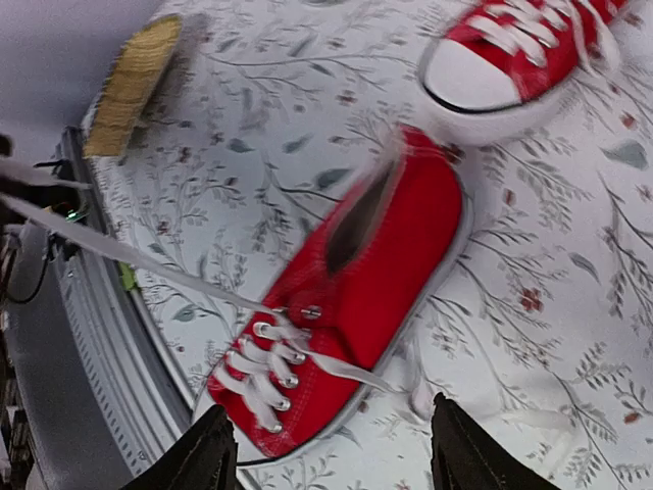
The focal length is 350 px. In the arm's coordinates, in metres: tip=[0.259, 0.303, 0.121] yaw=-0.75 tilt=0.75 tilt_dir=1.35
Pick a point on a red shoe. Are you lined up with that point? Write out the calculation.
Red shoe: pixel (493, 79)
Spot straight below the gripper: (413, 363)
Offset right in the picture ≈ 0.065 m
Offset up in the picture ≈ 0.147 m
Picture right, in the arm's axes = (cos(yaw), sin(yaw)) = (cos(-0.75), sin(-0.75)) = (0.732, -0.682)
Picture up, in the arm's axes = (-sin(yaw), cos(yaw)) = (0.682, 0.732)
Move = offset right · picture right + offset up · picture up = 0.065 · (0.732, -0.682) + 0.147 · (0.682, 0.732) = (0.148, 0.063) m
Goal = tip + move = (0.259, 0.303) + (0.148, 0.063) = (0.407, 0.366) m
Length of the move = √(0.148² + 0.063²) = 0.161 m
Lined up (within 0.02 m)? 0.161 ≥ 0.02, so no
